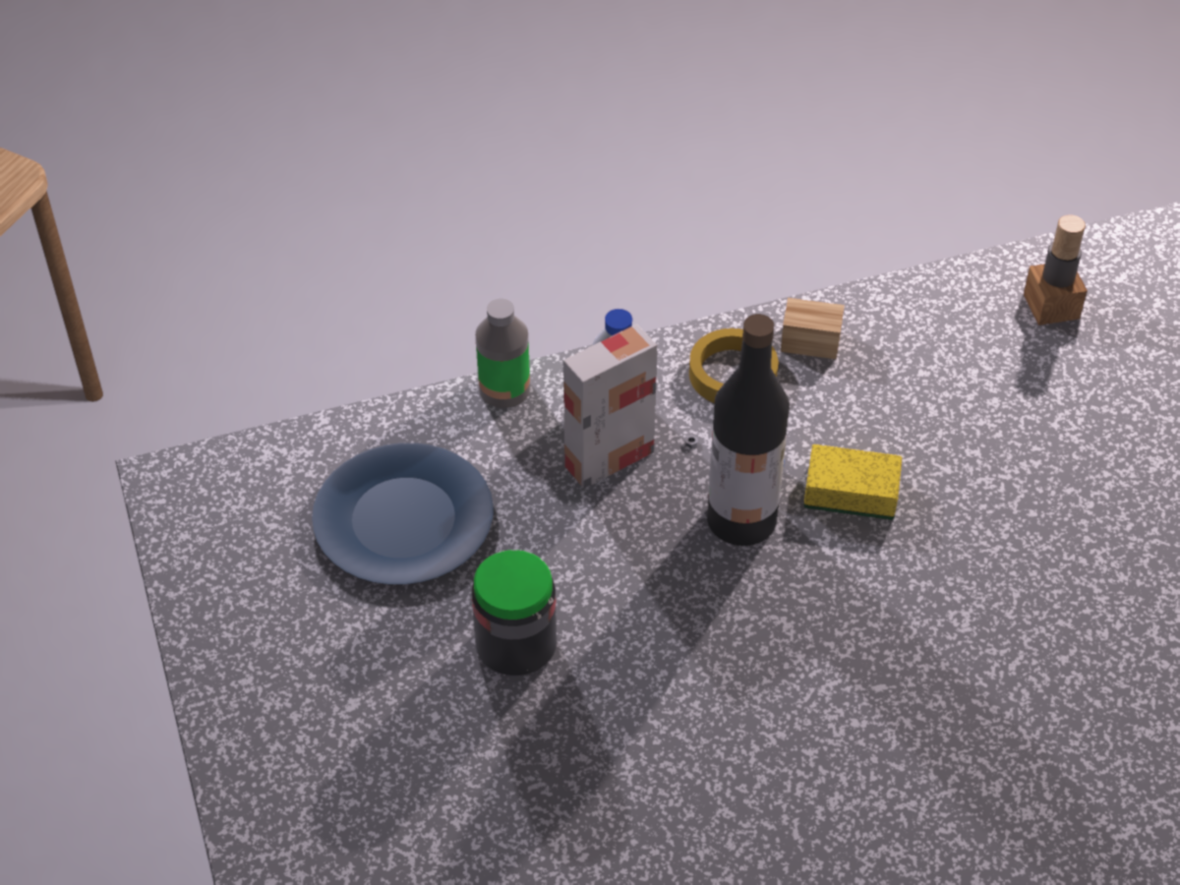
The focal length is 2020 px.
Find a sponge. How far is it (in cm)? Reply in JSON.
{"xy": [853, 482], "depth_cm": 216.3}
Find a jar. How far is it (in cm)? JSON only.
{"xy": [514, 613], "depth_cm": 196.4}
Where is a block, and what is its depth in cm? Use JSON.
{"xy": [811, 327], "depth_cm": 230.0}
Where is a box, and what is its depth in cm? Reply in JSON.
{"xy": [610, 405], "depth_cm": 212.9}
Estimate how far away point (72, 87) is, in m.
3.647
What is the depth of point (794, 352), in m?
2.335
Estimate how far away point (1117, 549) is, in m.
2.150
